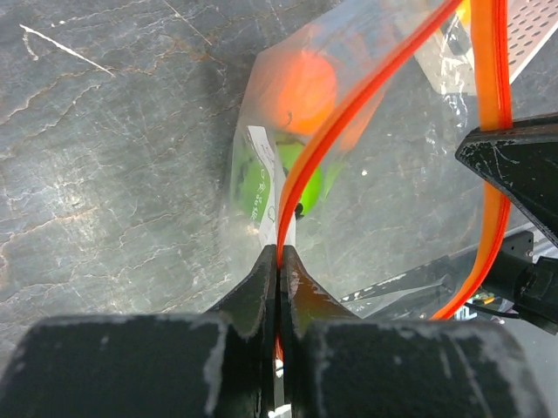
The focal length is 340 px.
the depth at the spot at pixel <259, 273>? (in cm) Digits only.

11

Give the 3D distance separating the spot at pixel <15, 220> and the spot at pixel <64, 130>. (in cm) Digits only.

9

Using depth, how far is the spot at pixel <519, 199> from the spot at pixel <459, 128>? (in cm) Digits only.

34

